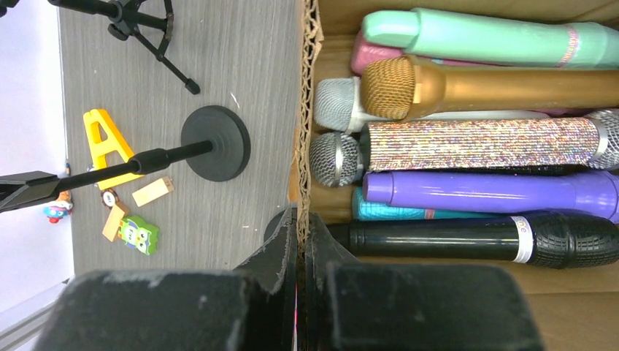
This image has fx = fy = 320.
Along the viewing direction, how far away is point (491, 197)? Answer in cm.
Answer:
25.2 centimetres
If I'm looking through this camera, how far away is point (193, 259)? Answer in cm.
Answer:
53.0 centimetres
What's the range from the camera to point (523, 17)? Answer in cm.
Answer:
25.3 centimetres
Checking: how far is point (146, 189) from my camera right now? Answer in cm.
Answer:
51.0 centimetres
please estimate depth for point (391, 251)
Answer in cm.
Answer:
25.9 centimetres
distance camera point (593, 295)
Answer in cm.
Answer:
23.7 centimetres
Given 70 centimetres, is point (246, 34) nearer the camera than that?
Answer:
yes
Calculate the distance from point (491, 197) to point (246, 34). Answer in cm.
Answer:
34.1 centimetres
